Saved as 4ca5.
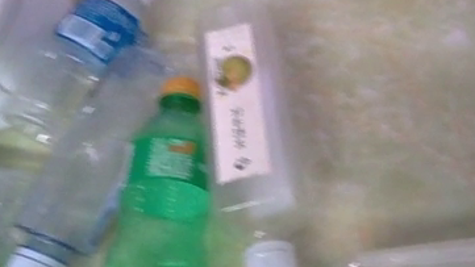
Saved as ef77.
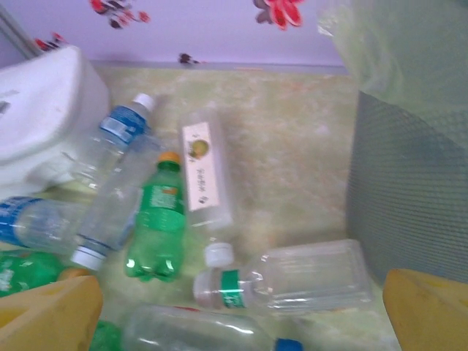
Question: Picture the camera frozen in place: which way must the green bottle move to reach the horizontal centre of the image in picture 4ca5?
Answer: right

